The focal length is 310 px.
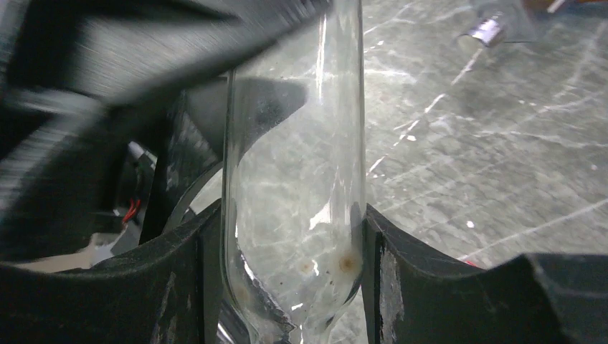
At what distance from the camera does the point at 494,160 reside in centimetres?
33.3

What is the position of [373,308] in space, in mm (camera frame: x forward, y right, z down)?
(98, 20, 44)

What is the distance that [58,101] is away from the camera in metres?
0.08

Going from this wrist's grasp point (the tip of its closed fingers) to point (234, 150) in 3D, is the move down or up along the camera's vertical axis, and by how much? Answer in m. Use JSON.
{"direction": "up", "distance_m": 0.026}

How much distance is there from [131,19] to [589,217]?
40.1 cm

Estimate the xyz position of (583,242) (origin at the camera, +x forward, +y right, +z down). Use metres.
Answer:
(0.301, 0.268, 0.070)

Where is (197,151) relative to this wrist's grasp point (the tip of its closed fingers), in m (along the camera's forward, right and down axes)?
(0.016, -0.054, -0.029)

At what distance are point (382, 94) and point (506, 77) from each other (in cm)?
13.6

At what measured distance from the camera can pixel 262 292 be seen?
0.11 meters

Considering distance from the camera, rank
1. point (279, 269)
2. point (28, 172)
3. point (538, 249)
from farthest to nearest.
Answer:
point (538, 249) > point (279, 269) > point (28, 172)

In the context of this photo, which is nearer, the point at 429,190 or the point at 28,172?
the point at 28,172

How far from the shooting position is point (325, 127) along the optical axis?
0.387 feet

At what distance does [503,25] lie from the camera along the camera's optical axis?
27.6cm

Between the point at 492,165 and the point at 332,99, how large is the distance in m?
0.28

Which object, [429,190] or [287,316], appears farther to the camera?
[429,190]

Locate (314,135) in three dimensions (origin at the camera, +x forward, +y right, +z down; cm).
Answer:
(11.6, 0.2, -1.3)

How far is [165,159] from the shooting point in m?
0.16

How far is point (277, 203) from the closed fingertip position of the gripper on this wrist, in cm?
3.9

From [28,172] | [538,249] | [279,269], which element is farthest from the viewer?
[538,249]

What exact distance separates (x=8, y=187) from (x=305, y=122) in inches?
3.31

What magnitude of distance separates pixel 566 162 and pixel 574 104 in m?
0.06

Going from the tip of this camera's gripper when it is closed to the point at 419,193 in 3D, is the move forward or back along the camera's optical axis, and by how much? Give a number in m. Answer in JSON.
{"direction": "forward", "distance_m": 0.197}

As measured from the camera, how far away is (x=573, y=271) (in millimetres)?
33

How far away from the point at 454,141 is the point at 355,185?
272 millimetres

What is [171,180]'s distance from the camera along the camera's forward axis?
16.2cm

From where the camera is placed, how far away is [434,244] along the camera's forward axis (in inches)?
13.14
